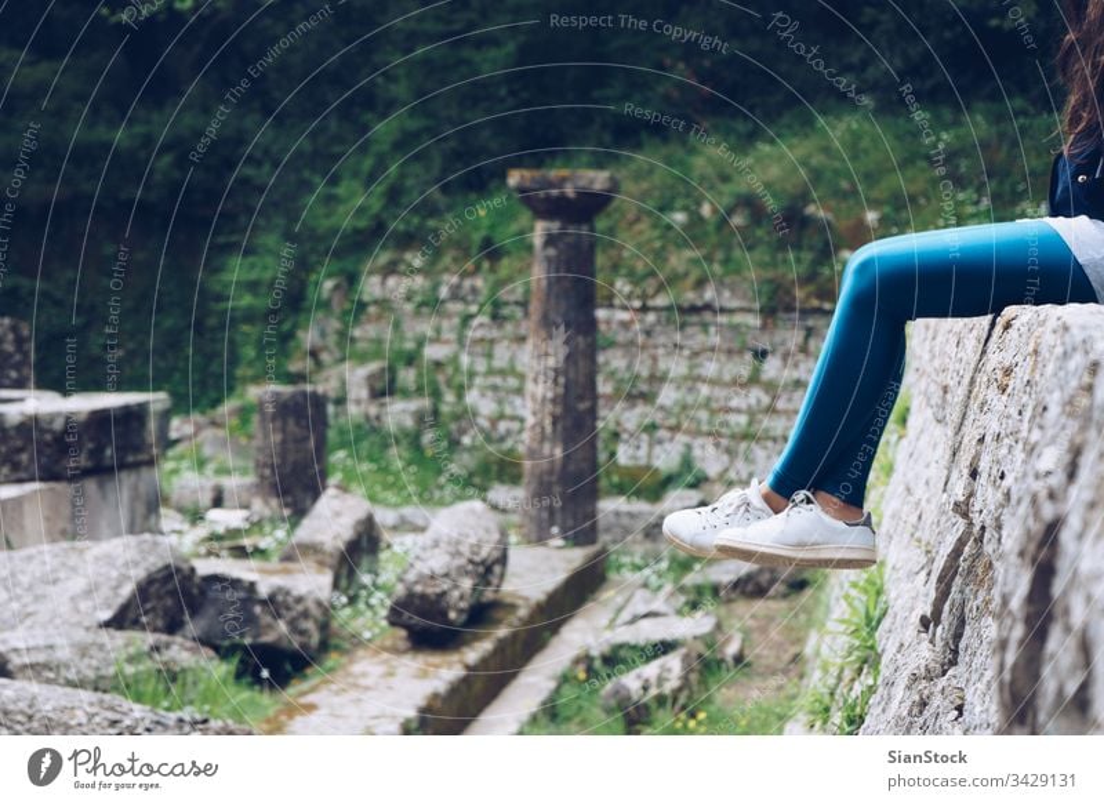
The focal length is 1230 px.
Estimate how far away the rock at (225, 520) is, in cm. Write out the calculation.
Opposite edges: (203, 519), (253, 521)
Actual span ~ 36.5 cm
Span in pixels = sqrt((253 - 203)**2 + (521 - 519)**2) = 50 px
Depth = focal length * actual span / span in pixels = 1230 * 36.5 / 50 = 897.9 cm
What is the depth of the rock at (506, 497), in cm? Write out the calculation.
Opposite edges: (484, 497), (523, 497)
Actual span ~ 28.7 cm
Span in pixels = 523 - 484 = 39 px
Depth = focal length * actual span / span in pixels = 1230 * 28.7 / 39 = 905.2 cm
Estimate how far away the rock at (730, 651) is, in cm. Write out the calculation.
Opposite edges: (733, 630), (733, 667)
Actual span ~ 17.1 cm
Span in pixels = 667 - 630 = 37 px
Depth = focal length * actual span / span in pixels = 1230 * 17.1 / 37 = 568.5 cm
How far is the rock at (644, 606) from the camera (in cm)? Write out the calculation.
Opposite edges: (616, 616), (684, 601)
Actual span ~ 37.9 cm
Span in pixels = sqrt((684 - 616)**2 + (616 - 601)**2) = 70 px
Depth = focal length * actual span / span in pixels = 1230 * 37.9 / 70 = 666.0 cm
